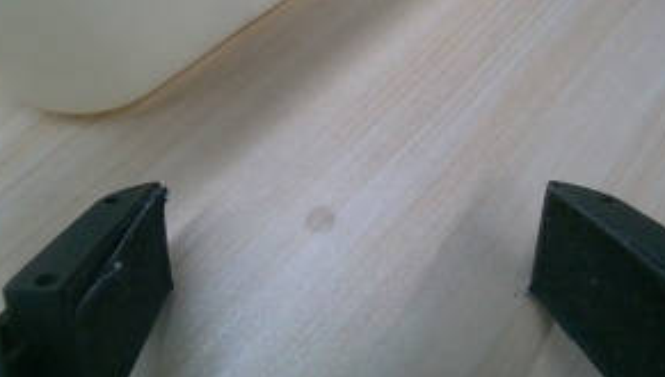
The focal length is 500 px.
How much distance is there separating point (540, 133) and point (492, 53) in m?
0.027

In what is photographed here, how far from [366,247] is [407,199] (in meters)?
0.015

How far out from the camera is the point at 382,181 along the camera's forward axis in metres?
0.115

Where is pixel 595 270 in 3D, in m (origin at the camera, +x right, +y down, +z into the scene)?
(0.038, 0.012, 0.074)

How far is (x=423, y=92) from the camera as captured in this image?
0.421 ft

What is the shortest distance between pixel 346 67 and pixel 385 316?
65mm

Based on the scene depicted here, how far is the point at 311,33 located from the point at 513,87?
5.5cm

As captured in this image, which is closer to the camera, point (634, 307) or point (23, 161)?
point (634, 307)

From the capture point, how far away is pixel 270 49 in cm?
13.2

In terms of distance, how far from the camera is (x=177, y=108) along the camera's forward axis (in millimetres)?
121

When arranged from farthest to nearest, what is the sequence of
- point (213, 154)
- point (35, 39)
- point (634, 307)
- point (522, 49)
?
point (522, 49), point (213, 154), point (35, 39), point (634, 307)

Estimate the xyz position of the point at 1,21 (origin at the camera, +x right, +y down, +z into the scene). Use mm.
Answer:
(-58, -29, 83)

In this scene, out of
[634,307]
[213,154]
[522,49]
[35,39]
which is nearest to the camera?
[634,307]

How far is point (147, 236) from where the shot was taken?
0.077 m

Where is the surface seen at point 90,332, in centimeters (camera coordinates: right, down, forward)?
(-3.0, 1.8, 5.9)

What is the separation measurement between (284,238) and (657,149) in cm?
9.4

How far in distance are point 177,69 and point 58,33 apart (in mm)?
33

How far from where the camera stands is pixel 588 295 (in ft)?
0.248

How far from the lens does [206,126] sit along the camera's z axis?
0.119 meters

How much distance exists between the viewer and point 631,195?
0.118 m

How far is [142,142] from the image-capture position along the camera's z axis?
0.380 feet

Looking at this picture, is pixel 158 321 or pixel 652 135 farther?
pixel 652 135

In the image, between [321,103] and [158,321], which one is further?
[321,103]
